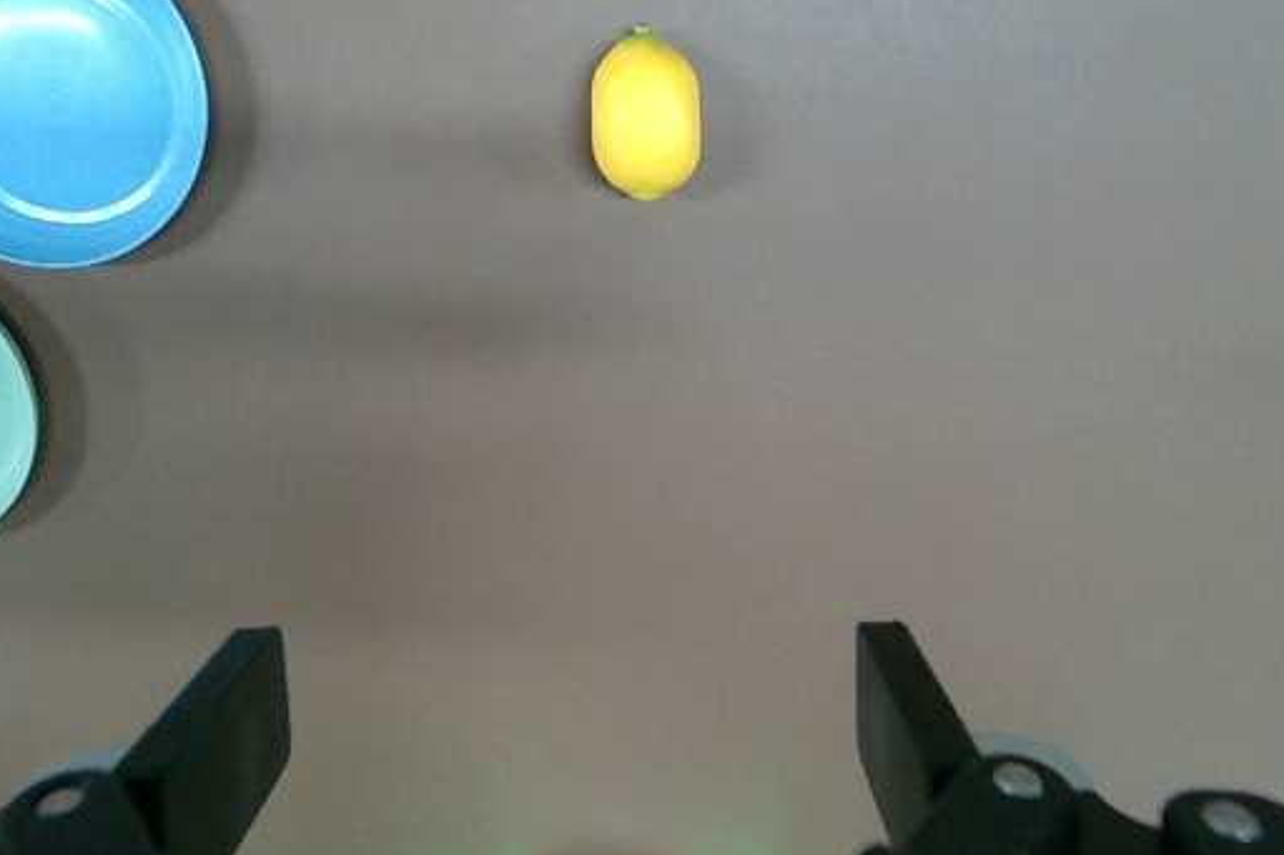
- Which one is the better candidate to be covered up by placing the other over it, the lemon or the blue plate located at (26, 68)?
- The lemon
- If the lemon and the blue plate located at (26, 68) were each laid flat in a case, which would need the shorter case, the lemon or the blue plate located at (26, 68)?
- The lemon
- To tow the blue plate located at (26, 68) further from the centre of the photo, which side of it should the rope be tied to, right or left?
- Left
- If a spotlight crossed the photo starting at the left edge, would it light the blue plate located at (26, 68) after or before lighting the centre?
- Before
